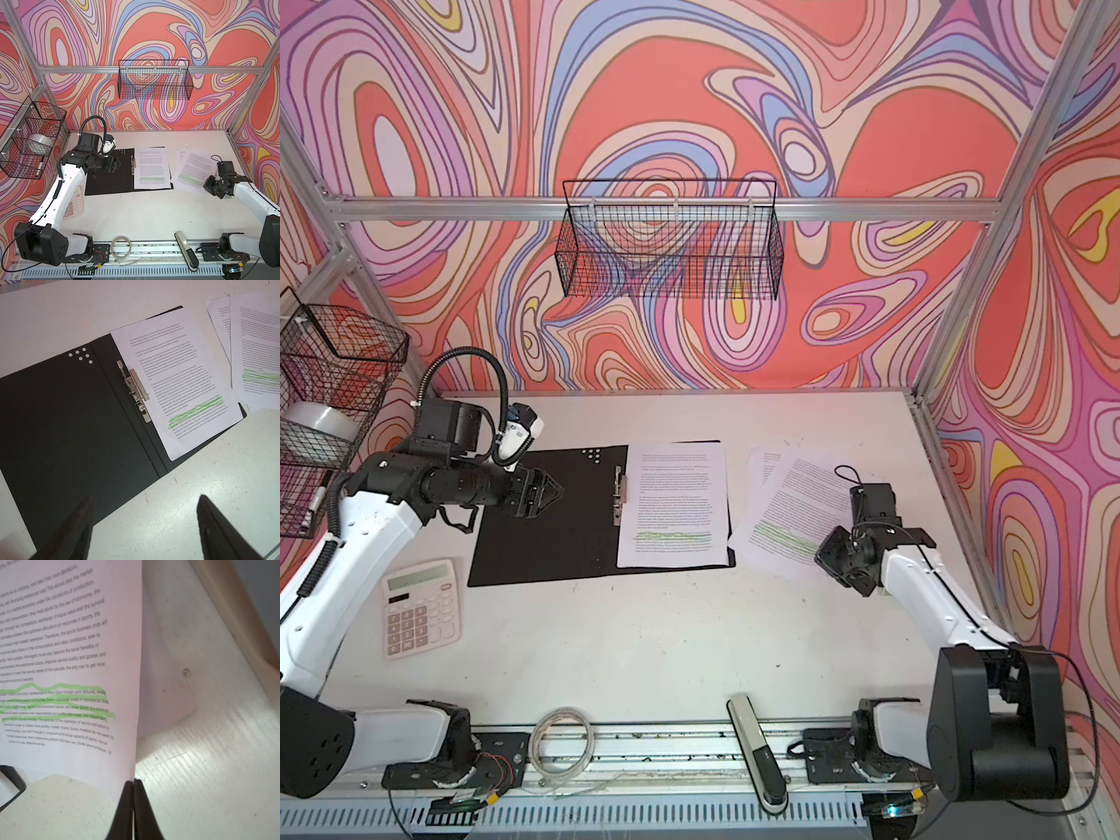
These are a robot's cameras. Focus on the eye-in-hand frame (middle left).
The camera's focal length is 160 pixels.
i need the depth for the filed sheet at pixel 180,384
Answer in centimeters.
36.2
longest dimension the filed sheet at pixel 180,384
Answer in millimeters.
300
